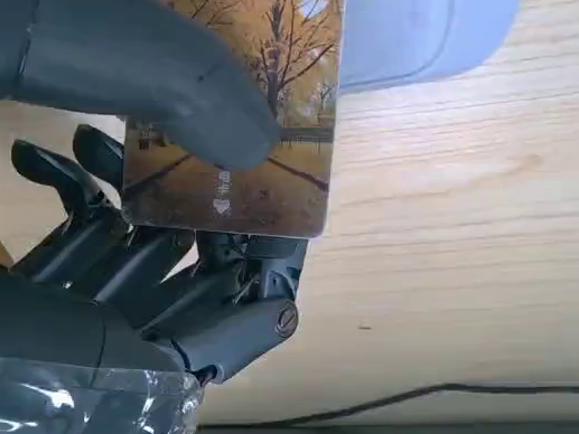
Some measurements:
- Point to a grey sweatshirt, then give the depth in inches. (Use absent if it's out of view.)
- absent
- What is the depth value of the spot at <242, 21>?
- Roughly 4.4 inches
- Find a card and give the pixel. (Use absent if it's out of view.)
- <301, 74>
